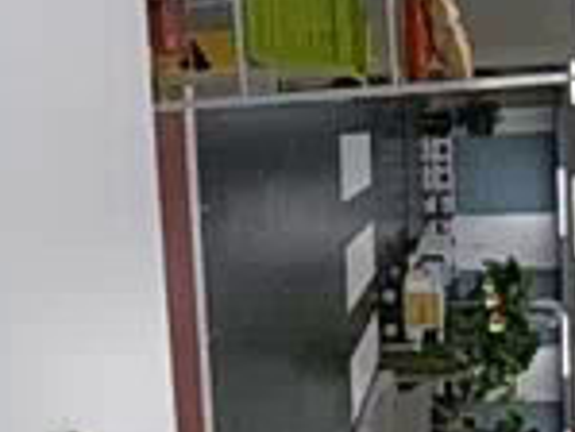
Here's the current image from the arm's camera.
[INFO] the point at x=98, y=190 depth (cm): 55.5
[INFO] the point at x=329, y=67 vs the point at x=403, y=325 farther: point at x=403, y=325
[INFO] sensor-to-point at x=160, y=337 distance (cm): 65.2
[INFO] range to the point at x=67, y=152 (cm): 51.8
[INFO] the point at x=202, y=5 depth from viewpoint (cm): 213.1
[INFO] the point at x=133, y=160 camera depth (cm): 61.1
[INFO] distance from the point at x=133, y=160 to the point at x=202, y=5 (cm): 160.3
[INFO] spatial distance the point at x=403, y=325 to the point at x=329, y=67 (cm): 749.3
